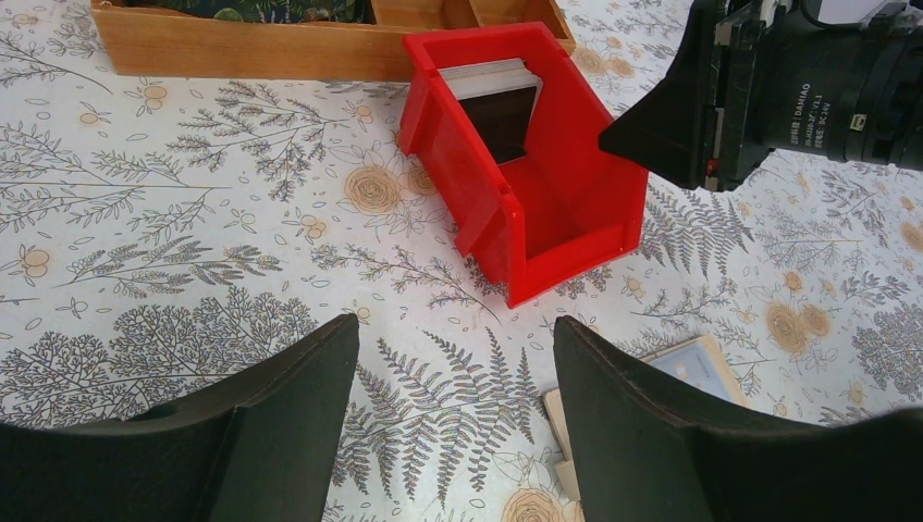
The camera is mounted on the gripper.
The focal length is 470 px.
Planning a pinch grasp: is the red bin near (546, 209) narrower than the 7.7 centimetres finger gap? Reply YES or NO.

NO

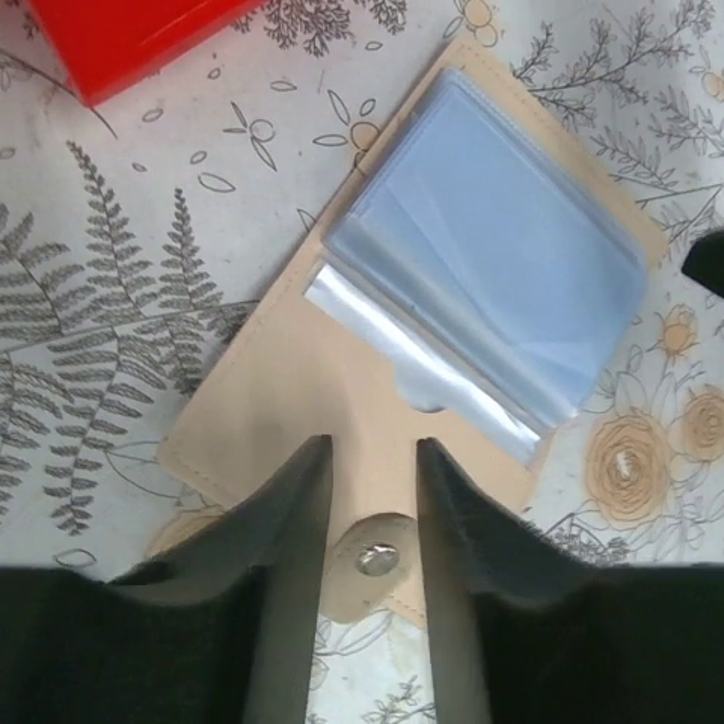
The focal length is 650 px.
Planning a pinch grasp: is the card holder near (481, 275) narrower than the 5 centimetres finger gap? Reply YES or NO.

NO

